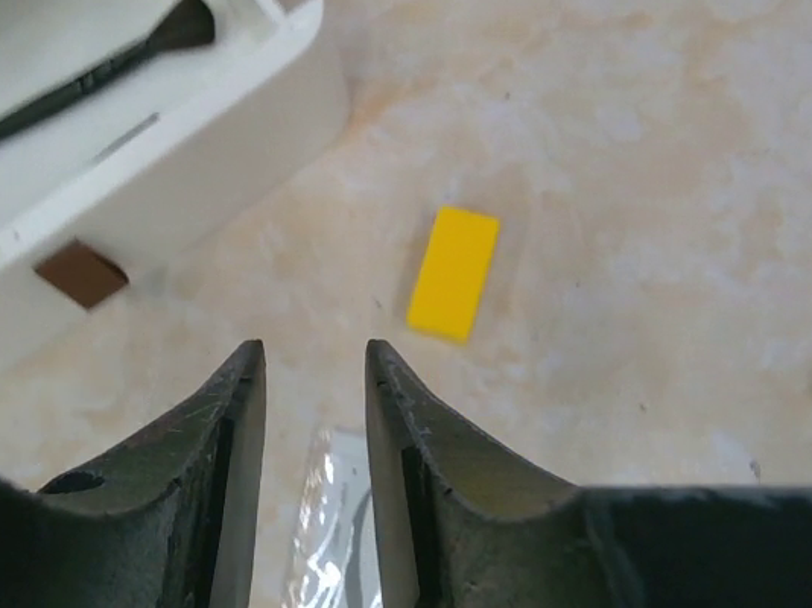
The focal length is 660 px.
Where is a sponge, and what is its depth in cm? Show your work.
Pixel: (464, 231)
Opposite edges: (435, 334), (471, 213)
Apparent span = √((471 − 435)² + (334 − 213)²) = 126 px
Actual span ≈ 5.0 cm
Depth = focal length × actual span / apparent span = 660 × 5.0 / 126 = 26.2 cm
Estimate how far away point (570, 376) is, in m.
0.26
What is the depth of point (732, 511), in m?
0.03
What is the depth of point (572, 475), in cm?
25.4
